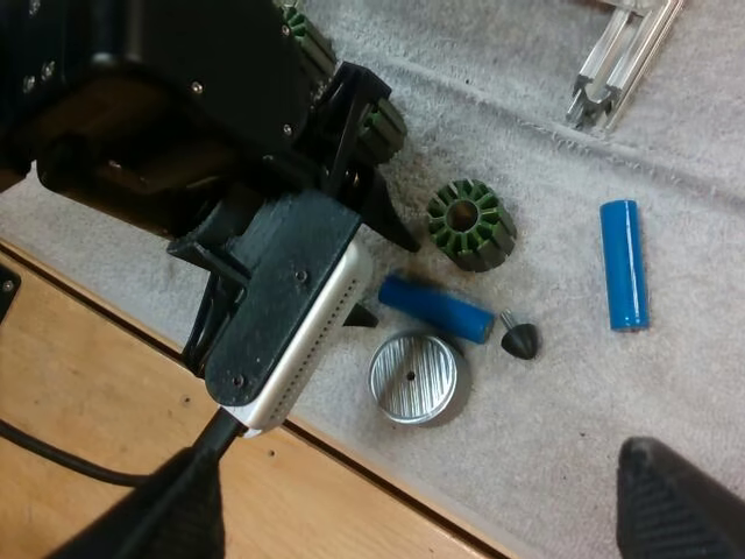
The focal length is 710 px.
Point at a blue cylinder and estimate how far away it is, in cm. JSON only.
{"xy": [619, 216], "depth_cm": 35.8}
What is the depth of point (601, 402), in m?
0.356
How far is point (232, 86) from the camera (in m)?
0.226
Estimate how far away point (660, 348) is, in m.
0.351
